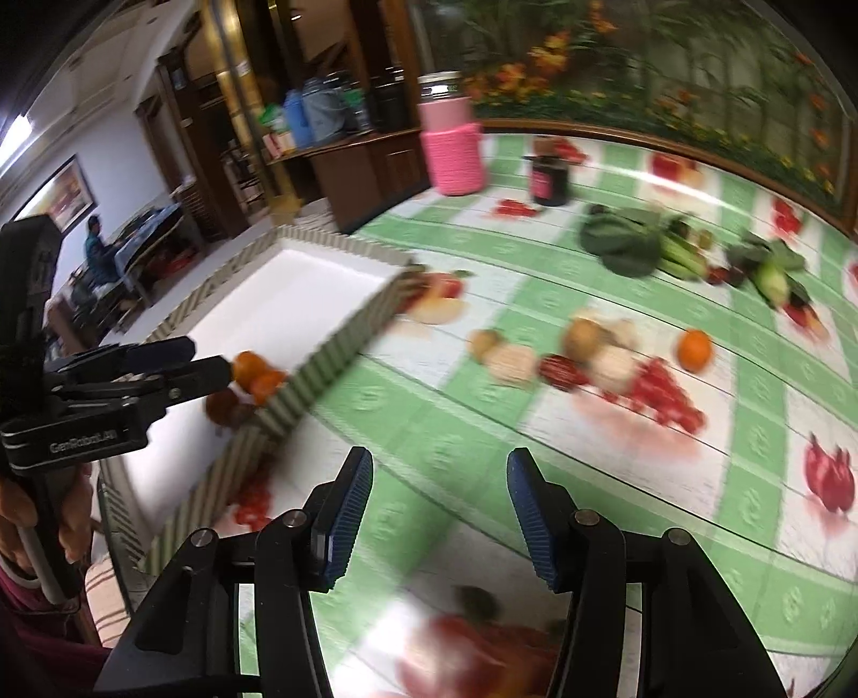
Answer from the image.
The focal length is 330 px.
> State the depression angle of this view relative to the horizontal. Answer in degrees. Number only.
45
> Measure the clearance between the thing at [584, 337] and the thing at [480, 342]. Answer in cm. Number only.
3.9
